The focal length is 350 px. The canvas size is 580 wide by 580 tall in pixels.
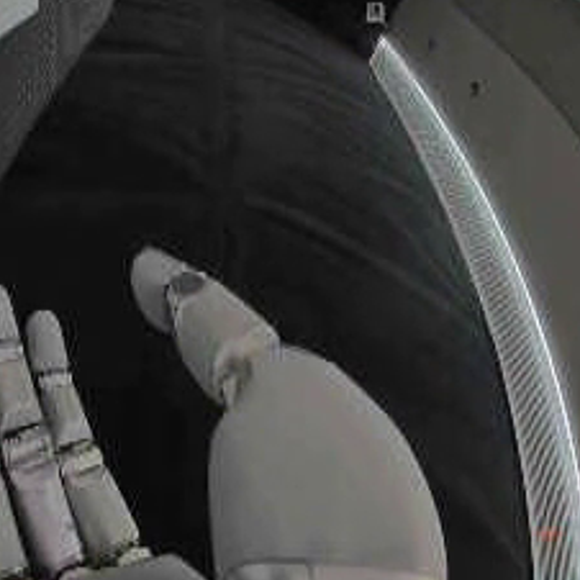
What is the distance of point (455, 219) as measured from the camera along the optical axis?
7.035 ft

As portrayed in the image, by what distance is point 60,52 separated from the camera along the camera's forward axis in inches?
14.60

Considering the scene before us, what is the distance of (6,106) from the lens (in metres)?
0.245

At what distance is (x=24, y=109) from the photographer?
295 mm

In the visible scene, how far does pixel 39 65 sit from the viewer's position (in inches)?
12.08
